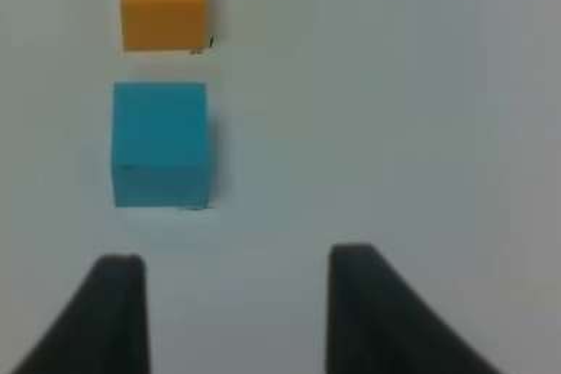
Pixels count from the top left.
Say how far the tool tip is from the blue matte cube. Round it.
24 cm
